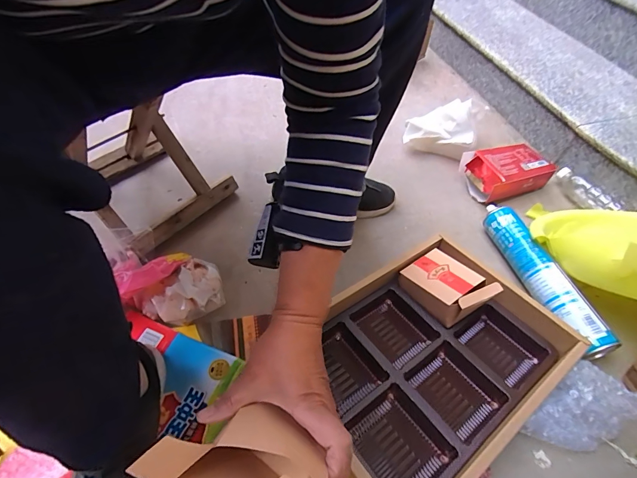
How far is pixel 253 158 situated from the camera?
87.0cm

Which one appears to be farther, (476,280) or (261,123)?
(261,123)

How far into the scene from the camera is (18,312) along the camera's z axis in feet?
0.64

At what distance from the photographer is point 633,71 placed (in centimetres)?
97.5

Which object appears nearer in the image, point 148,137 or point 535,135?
point 148,137

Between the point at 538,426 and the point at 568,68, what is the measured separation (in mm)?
943

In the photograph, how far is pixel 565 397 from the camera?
49.9 centimetres

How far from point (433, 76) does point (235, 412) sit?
3.862ft

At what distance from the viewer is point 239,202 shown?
2.551ft

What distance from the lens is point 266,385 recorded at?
0.31 m

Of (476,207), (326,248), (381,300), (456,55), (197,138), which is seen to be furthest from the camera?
(456,55)

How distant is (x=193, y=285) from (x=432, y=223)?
0.49 meters

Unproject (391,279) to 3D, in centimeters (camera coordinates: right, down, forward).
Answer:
(12.3, 6.8, 60.3)

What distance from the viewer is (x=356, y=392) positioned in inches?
20.22

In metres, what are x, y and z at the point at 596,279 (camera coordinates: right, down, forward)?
(0.453, 0.066, 0.581)

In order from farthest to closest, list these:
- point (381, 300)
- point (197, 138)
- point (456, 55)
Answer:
point (456, 55) > point (197, 138) > point (381, 300)

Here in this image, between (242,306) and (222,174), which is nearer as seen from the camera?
(242,306)

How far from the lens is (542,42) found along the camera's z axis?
1075mm

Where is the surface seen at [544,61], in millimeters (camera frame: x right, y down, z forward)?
(634, -497, 1003)

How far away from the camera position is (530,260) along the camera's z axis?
0.65 m

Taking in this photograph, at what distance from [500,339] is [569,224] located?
30.5 cm

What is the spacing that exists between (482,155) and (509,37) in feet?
1.84

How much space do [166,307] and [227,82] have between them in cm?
75.9
